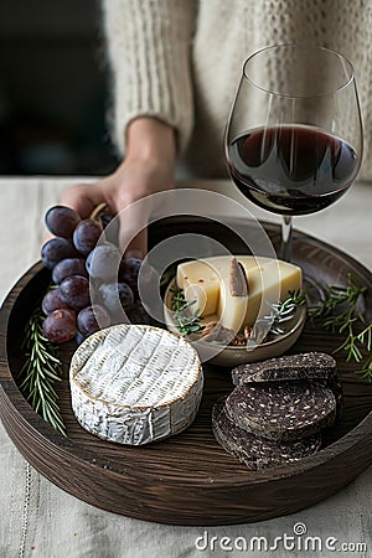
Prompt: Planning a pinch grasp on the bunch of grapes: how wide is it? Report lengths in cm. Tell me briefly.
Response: About 10.2 centimetres.

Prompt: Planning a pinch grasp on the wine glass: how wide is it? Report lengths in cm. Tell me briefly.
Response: About 11.1 centimetres.

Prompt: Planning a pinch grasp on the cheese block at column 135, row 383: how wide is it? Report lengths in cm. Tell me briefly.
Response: About 10.0 centimetres.

